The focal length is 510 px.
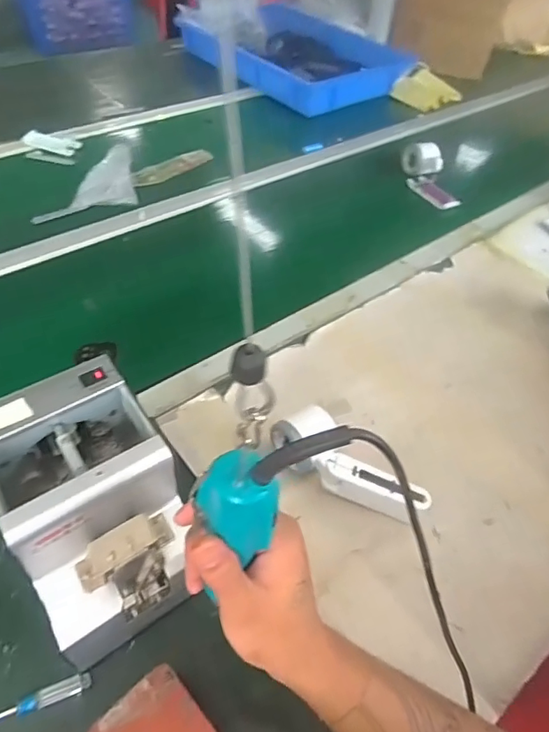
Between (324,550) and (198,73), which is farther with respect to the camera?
(198,73)

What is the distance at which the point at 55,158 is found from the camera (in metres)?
0.952

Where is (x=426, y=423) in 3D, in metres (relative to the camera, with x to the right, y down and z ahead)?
(0.175, 0.064, 0.596)

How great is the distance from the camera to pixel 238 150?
3.932 ft

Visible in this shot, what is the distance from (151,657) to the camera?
44.7 centimetres

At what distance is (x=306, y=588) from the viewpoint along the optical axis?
0.347 m

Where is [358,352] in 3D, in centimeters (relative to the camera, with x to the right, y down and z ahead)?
(10.6, -1.9, 64.9)

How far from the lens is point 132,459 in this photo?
38.4 cm

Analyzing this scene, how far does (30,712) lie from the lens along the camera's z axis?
0.401 metres

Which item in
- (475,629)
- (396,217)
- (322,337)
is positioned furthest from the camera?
(396,217)

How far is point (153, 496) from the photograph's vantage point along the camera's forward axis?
43.1 centimetres

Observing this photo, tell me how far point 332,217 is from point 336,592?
1593mm

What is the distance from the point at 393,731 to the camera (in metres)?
0.353

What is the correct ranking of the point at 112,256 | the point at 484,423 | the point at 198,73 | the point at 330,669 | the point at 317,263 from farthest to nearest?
the point at 317,263, the point at 198,73, the point at 112,256, the point at 484,423, the point at 330,669

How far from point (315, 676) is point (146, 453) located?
0.189 meters

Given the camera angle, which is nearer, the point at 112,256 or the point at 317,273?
the point at 112,256

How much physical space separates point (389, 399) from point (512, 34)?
1666mm

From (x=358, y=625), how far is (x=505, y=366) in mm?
366

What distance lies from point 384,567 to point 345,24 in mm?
1487

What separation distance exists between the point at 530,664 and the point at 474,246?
602mm

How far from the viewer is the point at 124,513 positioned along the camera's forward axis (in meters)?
0.420

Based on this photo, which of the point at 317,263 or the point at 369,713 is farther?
the point at 317,263

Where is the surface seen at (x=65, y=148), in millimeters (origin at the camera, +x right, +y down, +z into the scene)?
(-414, -433, 975)
